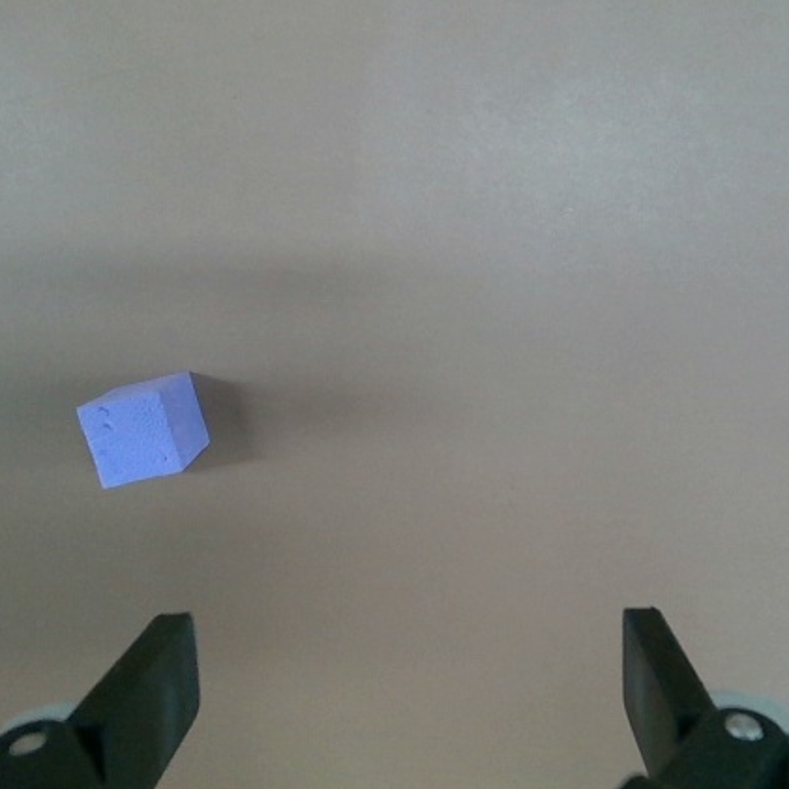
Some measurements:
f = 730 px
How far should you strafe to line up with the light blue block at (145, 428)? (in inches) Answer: left by 8 in
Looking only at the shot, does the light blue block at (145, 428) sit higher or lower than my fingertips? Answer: higher
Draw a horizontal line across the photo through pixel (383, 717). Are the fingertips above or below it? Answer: above
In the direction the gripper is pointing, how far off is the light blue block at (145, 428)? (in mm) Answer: ~331 mm
